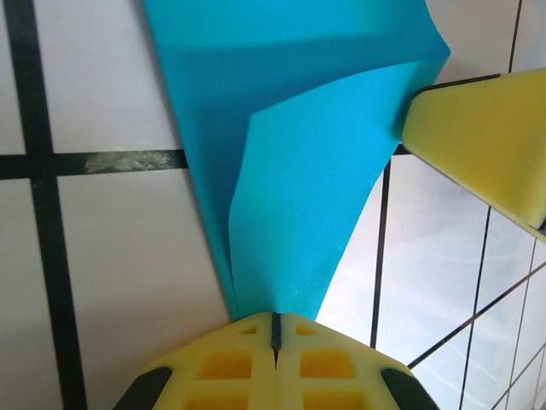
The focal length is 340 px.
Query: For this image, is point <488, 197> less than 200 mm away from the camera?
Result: Yes.
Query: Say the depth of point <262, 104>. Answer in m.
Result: 0.081 m.
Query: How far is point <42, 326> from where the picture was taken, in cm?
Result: 6.1 cm.
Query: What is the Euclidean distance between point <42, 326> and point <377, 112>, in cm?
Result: 9.8 cm.
